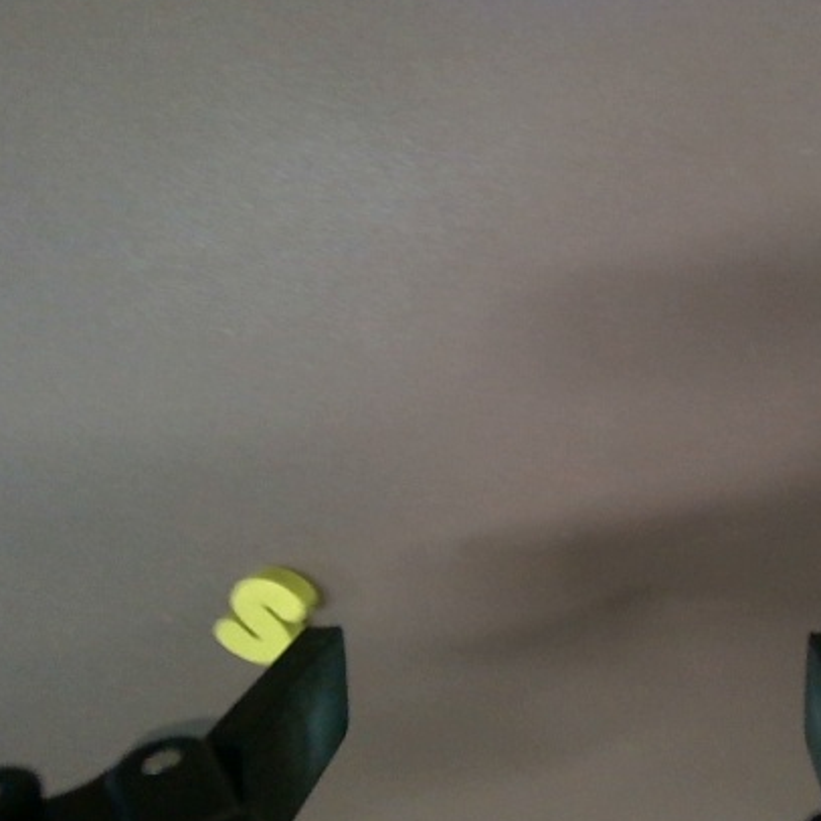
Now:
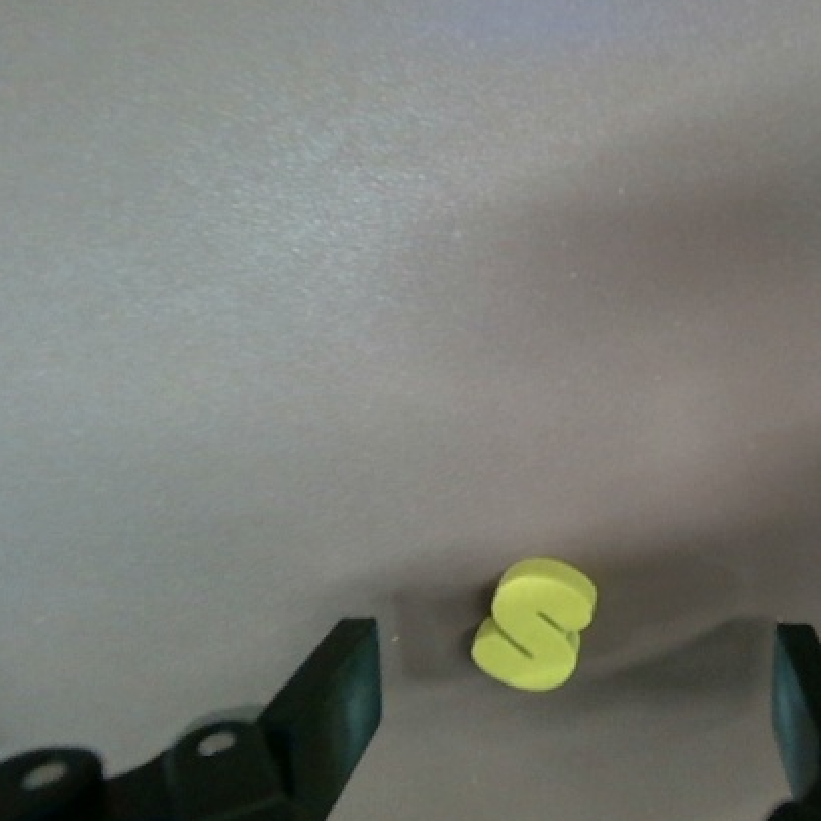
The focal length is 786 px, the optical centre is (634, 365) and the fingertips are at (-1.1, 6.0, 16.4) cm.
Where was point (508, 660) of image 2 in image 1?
[243, 640]
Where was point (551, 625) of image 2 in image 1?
[272, 615]
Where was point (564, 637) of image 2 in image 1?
[280, 624]
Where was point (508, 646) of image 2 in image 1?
[242, 629]
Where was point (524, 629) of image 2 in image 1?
[253, 618]
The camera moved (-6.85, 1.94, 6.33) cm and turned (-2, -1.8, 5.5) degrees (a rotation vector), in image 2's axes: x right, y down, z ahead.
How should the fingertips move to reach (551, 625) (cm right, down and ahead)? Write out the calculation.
Match in image 1: (272, 615)
Lens distortion: small
Without the rotation = (272, 615) rotated by (2, 1.8, -5.5) degrees = (329, 613)
Parallax in x = 329 - 551 = -222 px
Pixels from centre = 329 - 634 = -305 px
Depth = (focal length × move right - pixels from centre × move ahead) / parallax = (786 × (-6.85) - (-305) × 6.33) / (-222) = (-5384.1 - (-1930.65)) / (-222) = -3453.45 / (-222) = 15.6 cm
Right of the camera = (x - centre x) × depth / focal length = (551 - 634) × 15.6 / 786 = -1.6 cm
Down from the camera = (y - centre y) × depth / focal length = (625 - 365) × 15.6 / 786 = 5.2 cm
Offset = (right, down, depth) - fingertips = (-1.6, 5.2, 15.6) - (-1.1, 6.0, 16.4) = (-0.5, -0.8, -0.8) cm
Between the fingers? yes
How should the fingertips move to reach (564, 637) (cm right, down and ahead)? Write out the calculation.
Match in image 1: (280, 624)
Lens distortion: small
Without the rotation = (280, 624) rotated by (2, 1.8, -5.5) degrees = (337, 621)
Parallax in x = 337 - 564 = -227 px
Pixels from centre = 337 - 634 = -297 px
Depth = (focal length × move right - pixels from centre × move ahead) / parallax = (786 × (-6.85) - (-297) × 6.33) / (-227) = (-5384.1 - (-1880.01)) / (-227) = -3504.09 / (-227) = 15.4 cm
Right of the camera = (x - centre x) × depth / focal length = (564 - 634) × 15.4 / 786 = -1.4 cm
Down from the camera = (y - centre y) × depth / focal length = (637 - 365) × 15.4 / 786 = 5.3 cm
Offset = (right, down, depth) - fingertips = (-1.4, 5.3, 15.4) - (-1.1, 6.0, 16.4) = (-0.3, -0.7, -1.0) cm
Between the fingers? yes
